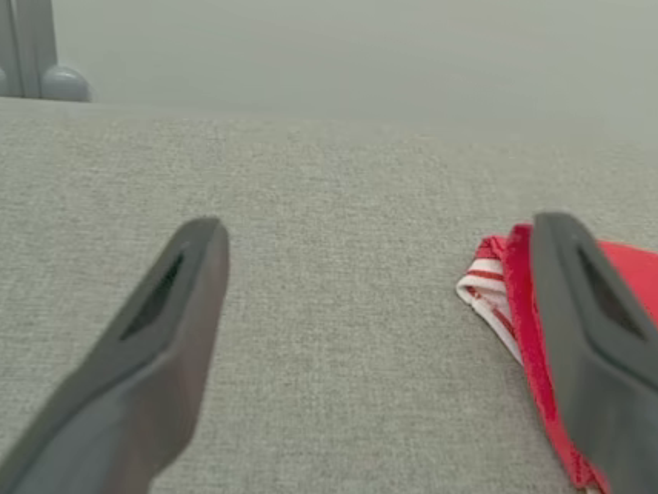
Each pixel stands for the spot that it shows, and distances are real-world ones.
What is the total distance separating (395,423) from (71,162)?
0.189 meters

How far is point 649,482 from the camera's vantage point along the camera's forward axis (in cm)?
7.2

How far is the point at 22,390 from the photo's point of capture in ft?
0.776

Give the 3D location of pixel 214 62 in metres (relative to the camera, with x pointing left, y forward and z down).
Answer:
(0.102, 0.674, -0.167)

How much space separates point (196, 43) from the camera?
66.2 centimetres

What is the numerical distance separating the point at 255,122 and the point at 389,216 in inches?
3.93

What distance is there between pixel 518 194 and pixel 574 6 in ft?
1.186

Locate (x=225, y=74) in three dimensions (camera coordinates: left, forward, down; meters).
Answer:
(0.094, 0.682, -0.157)

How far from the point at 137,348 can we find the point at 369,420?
0.167m

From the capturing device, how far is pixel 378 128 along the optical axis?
403 millimetres

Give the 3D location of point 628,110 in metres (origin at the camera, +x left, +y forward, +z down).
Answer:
(-0.289, 0.716, -0.132)

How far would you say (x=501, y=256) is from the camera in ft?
0.960

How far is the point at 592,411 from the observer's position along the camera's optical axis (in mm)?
84

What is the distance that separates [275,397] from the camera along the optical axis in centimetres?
24.7

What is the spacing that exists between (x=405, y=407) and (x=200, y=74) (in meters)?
0.499

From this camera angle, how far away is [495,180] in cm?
37.4

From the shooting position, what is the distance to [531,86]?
69.5 centimetres
